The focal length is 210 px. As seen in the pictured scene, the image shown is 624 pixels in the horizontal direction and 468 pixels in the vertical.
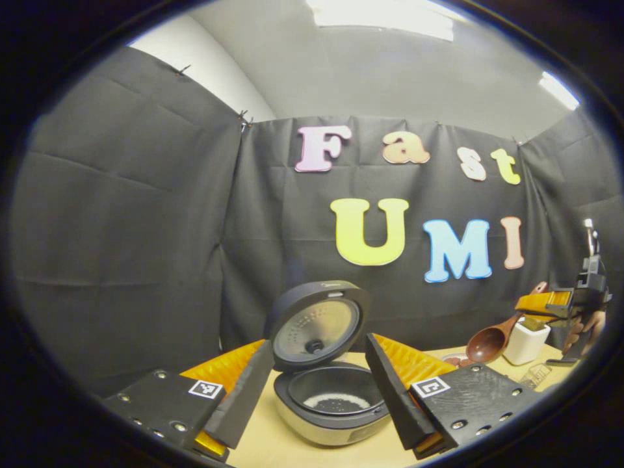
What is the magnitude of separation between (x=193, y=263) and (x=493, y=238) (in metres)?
1.458

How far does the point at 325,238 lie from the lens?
92.4 centimetres

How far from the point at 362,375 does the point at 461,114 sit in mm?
3178

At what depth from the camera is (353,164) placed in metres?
0.998

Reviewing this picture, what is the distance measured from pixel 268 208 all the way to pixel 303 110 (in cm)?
255.0

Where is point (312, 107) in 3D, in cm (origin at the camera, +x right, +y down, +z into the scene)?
(0.1, -210.9, 252.6)

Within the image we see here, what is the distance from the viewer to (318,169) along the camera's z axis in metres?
1.018

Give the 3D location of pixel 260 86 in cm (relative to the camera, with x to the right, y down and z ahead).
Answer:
(-71.0, -227.9, 207.1)

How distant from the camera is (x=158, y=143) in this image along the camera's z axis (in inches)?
23.29

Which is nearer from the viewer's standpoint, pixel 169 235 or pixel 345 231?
pixel 169 235

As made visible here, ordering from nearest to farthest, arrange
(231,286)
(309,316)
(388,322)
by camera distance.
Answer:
(309,316) → (388,322) → (231,286)

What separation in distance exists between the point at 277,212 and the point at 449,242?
2.768 ft

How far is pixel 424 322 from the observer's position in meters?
0.769

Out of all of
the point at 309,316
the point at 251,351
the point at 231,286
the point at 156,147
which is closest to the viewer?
the point at 251,351

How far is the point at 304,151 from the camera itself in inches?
41.73

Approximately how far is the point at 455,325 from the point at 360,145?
1.171 m

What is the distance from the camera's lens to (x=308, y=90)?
213.6 cm

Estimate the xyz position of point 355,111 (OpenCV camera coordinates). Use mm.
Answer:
(612, -1986, 2433)

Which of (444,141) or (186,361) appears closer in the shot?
(186,361)

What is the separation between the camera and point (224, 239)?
99.5cm

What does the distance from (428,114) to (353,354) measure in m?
3.091

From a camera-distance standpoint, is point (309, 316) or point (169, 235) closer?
point (309, 316)

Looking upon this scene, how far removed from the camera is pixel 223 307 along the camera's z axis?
913mm
